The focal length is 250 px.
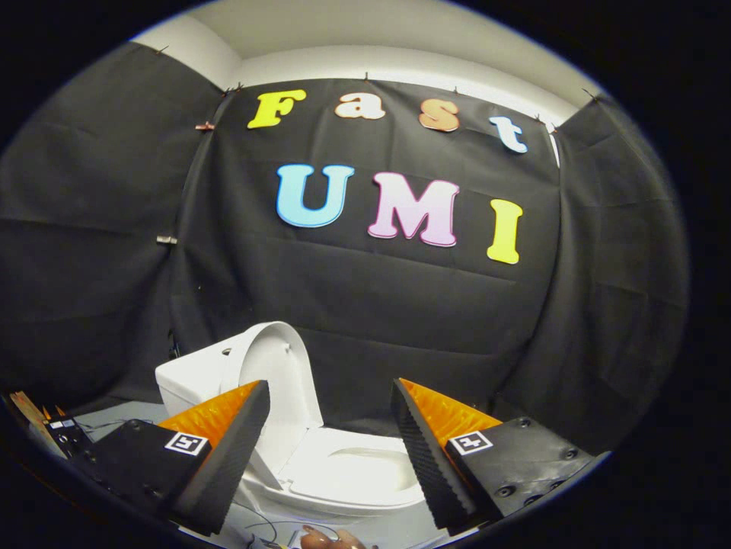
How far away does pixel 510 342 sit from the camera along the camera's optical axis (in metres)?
0.87

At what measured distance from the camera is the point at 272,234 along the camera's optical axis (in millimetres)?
911

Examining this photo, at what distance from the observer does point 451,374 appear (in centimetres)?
87.8

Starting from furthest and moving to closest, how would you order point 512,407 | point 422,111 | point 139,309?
point 422,111, point 512,407, point 139,309

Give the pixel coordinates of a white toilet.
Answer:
(343, 473)

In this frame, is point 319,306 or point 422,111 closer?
point 319,306

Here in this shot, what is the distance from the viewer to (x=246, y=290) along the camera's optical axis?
2.968ft

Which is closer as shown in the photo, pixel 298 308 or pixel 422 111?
pixel 298 308

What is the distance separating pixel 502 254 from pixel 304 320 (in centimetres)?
82.1

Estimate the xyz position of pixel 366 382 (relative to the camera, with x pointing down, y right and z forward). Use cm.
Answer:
(46.5, 1.4, 86.5)

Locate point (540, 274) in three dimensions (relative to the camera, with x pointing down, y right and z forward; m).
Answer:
(-0.012, 0.745, 0.872)

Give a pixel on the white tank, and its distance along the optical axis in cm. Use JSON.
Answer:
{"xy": [194, 377], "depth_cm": 27.3}

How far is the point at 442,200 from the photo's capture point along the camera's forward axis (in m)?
0.92

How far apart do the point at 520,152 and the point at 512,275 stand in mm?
750

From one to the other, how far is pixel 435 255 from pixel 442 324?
28.7 cm

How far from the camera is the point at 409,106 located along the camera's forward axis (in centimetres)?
103.4

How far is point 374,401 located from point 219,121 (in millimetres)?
1952

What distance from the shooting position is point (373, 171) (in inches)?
37.69

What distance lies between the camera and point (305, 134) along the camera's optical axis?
1.02 meters
